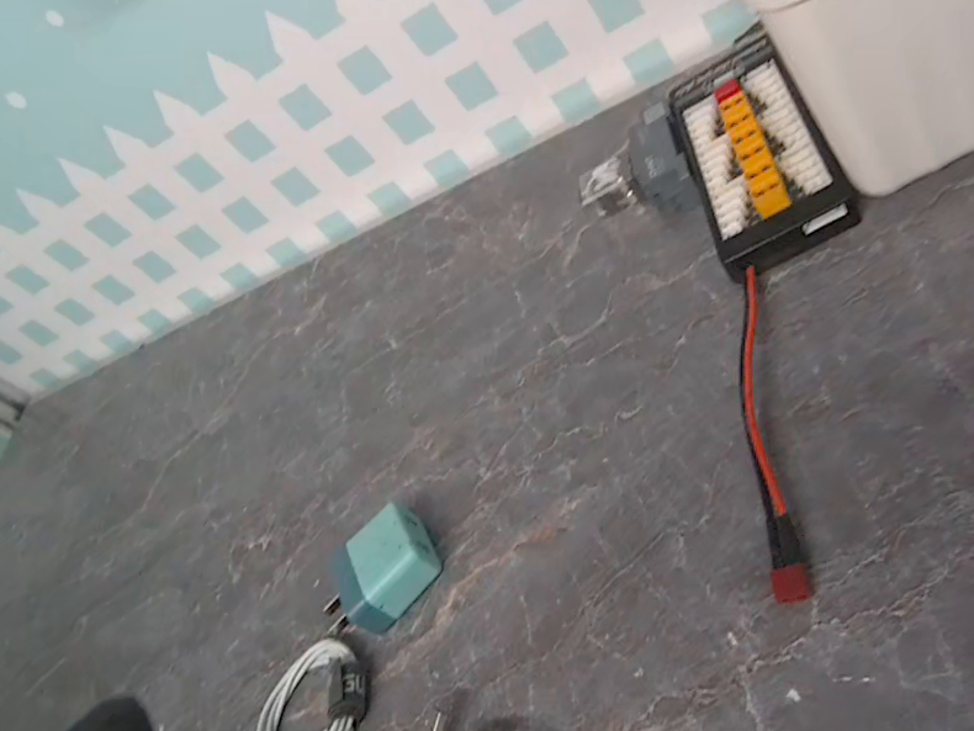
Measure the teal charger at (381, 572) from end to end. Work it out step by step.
Actual span ≈ 5.6 cm
Endpoints: (339, 615), (424, 530)
Span in the image = √((424 − 339)² + (615 − 530)²) = 120 px
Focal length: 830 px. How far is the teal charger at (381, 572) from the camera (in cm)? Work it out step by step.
Depth = focal length × actual span / span in the image = 830 × 5.6 / 120 = 38.7 cm
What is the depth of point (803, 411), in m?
0.35
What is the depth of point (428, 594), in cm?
41.3
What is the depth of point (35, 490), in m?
0.73
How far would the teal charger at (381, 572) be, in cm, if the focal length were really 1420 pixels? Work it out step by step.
Depth = focal length × actual span / span in the image = 1420 × 5.6 / 120 = 66.3 cm
